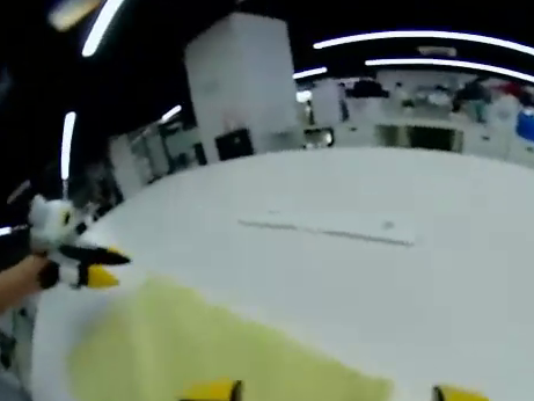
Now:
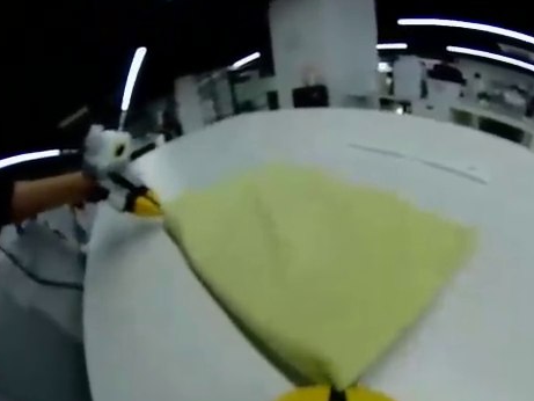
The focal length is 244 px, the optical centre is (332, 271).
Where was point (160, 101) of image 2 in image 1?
[97, 165]
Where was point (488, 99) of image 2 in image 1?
[412, 105]
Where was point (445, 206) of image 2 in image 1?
[341, 328]
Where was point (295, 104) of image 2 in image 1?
[221, 156]
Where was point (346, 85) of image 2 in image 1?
[267, 123]
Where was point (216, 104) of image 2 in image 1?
[151, 161]
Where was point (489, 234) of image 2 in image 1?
[408, 372]
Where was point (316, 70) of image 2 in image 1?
[236, 114]
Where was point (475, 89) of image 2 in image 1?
[398, 98]
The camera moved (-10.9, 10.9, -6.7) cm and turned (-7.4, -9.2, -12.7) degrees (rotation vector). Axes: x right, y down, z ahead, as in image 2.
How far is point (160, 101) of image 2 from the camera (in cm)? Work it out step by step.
Match in image 1: (97, 165)
Lens distortion: too large to triangulate
Depth: about 342.4 cm
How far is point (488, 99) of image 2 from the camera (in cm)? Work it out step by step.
Match in image 1: (412, 105)
Lens distortion: too large to triangulate
Depth: about 296.8 cm
